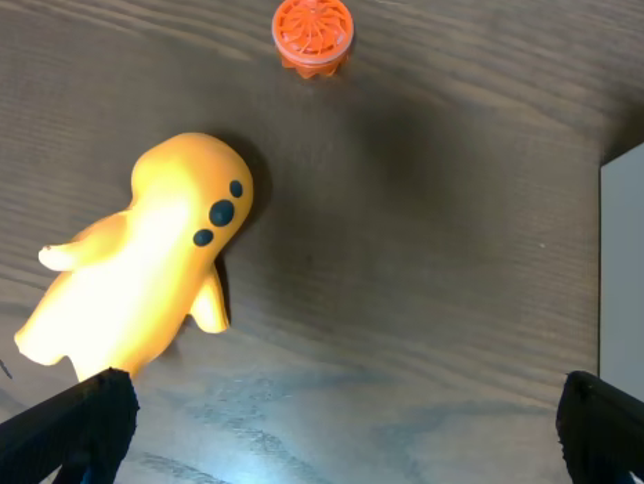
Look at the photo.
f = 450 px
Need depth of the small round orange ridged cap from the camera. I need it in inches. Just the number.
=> 11.1
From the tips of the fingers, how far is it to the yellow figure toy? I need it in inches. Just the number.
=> 5.9
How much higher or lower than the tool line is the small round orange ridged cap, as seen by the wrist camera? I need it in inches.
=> 2.8 up
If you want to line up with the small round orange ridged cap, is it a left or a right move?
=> left
